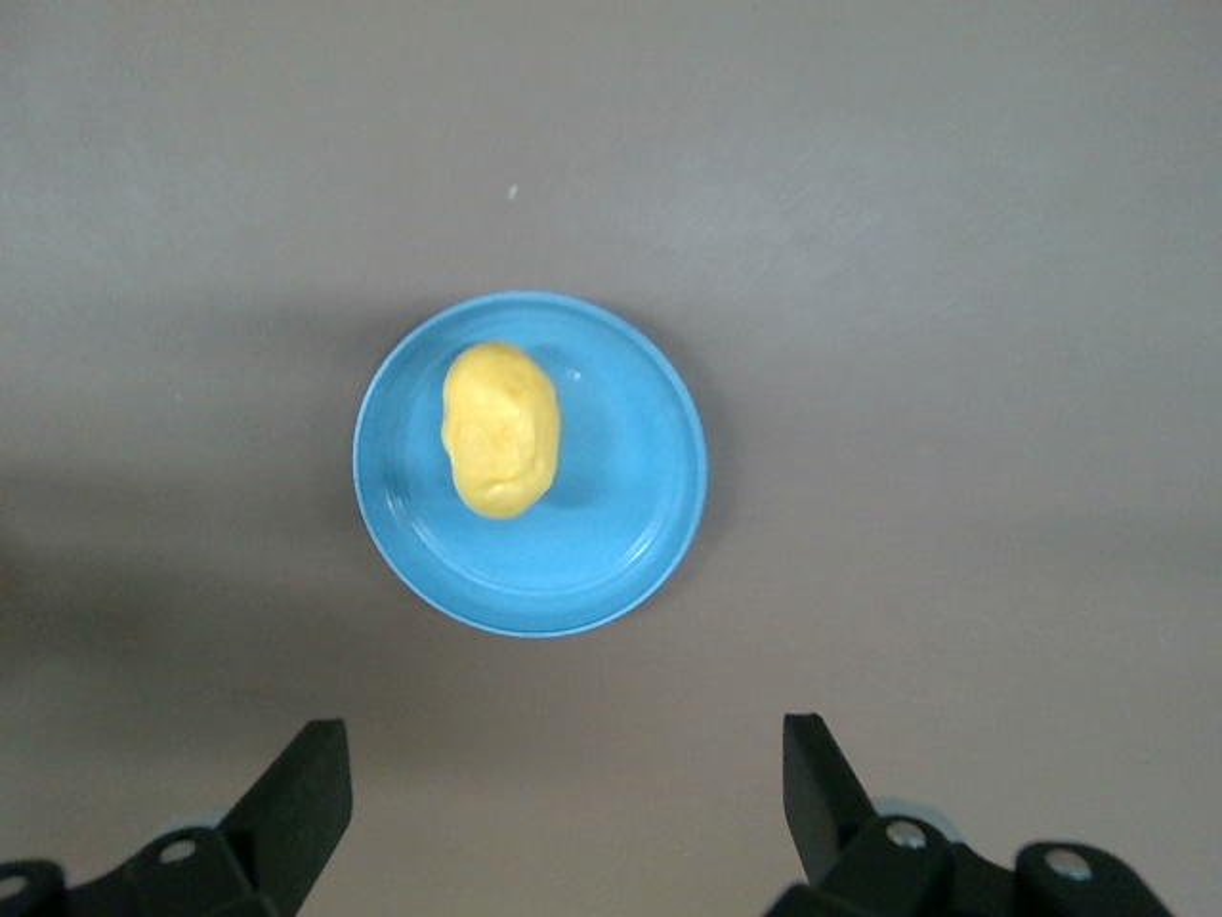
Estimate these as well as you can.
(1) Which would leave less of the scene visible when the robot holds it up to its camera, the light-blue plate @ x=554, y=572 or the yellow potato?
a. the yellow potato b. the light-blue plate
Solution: b
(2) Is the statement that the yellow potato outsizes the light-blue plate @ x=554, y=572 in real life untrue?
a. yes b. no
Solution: a
